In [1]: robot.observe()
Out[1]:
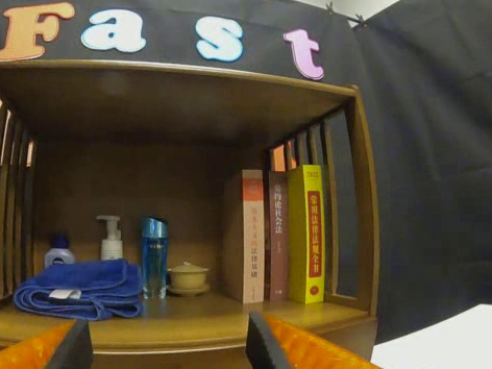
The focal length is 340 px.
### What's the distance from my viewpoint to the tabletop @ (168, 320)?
Its depth is about 48.2 cm.

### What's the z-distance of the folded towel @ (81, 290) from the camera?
Roughly 45.6 cm.

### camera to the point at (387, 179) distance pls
About 148.9 cm from the camera.

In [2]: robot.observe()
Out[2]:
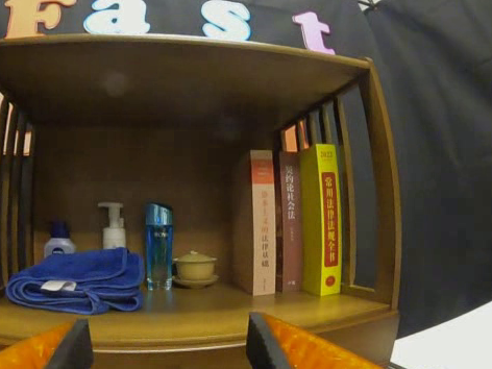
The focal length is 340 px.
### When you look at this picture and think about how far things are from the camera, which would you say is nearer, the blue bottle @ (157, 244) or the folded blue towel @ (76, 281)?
The folded blue towel, I think.

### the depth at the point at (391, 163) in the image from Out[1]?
The depth is 151.5 cm.

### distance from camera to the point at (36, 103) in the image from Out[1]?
Somewhere near 49.5 cm.

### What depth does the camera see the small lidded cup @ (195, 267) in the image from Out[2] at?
I'd say 64.6 cm.

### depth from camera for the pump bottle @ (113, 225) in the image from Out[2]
Estimated at 66.0 cm.

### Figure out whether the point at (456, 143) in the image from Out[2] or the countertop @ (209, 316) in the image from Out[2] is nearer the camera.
That's the countertop @ (209, 316) in the image from Out[2].

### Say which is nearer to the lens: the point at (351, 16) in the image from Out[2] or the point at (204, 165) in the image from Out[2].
The point at (204, 165) in the image from Out[2] sits closer.

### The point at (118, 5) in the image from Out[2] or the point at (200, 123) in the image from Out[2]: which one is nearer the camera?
The point at (200, 123) in the image from Out[2] is nearer.

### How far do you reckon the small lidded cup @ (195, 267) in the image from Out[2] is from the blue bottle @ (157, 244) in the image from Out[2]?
I'd say 9.3 cm.

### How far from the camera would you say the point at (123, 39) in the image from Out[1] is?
Somewhere near 112.5 cm.

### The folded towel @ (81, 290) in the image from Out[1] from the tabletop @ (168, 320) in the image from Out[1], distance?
That's roughly 14.6 cm.

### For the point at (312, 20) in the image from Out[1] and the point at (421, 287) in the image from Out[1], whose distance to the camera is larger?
The more distant is the point at (312, 20) in the image from Out[1].

